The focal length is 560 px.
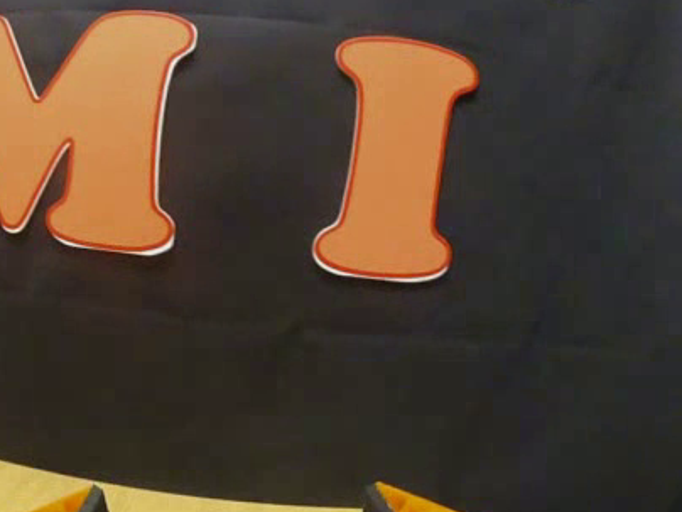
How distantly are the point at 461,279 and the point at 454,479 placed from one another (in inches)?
11.85

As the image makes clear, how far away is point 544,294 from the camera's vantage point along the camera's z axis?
604 mm

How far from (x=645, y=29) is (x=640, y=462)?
2.153 ft

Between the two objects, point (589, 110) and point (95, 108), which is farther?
point (589, 110)

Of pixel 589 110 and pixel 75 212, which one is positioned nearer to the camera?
pixel 75 212

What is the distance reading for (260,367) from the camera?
582 mm

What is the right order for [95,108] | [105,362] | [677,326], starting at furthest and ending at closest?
[677,326] → [105,362] → [95,108]

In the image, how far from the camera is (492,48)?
551mm

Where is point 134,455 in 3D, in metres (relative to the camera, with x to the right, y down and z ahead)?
(-0.244, 0.282, 0.592)

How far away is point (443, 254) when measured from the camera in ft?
1.906

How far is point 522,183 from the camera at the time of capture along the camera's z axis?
0.579 metres

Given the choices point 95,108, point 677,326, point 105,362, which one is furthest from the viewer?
point 677,326

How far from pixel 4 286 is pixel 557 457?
2.417ft

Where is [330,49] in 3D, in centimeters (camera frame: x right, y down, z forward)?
(-0.3, -24.3, 53.0)

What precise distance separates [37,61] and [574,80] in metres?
0.612

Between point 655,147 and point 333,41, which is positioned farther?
point 655,147

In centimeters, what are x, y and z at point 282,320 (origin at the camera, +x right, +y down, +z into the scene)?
(-6.1, 7.8, 57.3)

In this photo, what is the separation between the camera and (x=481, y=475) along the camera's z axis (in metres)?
0.645

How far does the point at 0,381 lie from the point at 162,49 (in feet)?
1.593

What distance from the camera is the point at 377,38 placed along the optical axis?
0.533 metres

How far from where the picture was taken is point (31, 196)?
51.1 centimetres

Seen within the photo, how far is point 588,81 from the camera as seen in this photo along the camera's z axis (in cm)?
57.0

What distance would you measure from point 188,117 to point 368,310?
0.978ft
